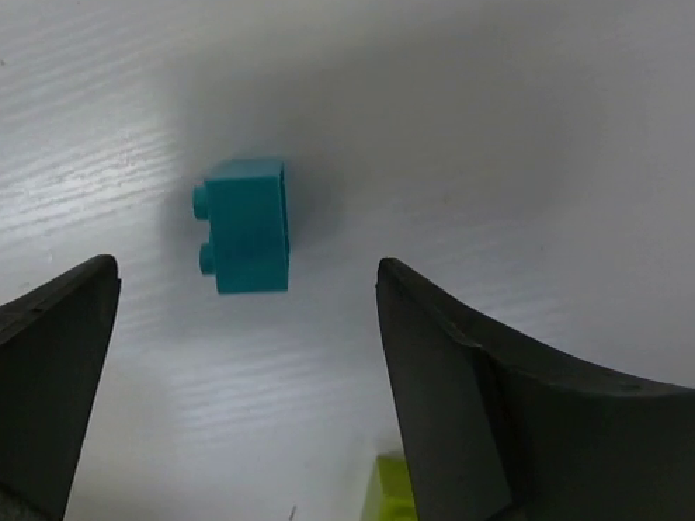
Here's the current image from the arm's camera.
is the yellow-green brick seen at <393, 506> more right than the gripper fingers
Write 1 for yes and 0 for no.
1
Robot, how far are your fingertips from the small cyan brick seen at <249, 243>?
0.9 centimetres
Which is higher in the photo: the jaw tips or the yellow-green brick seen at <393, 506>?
the jaw tips
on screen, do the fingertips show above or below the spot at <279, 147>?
below
